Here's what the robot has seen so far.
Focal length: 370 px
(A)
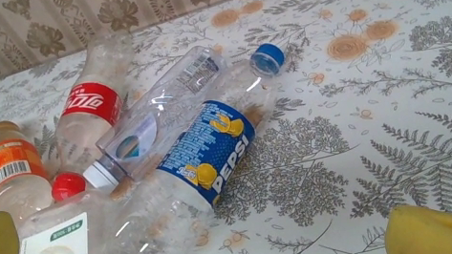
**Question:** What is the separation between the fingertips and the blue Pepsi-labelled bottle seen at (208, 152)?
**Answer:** 20.5 centimetres

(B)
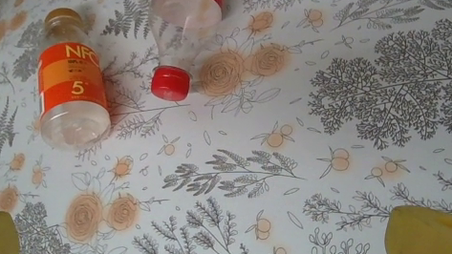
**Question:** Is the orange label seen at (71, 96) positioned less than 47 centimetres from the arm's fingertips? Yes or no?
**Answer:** yes

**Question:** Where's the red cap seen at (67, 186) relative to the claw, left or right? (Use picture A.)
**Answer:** left

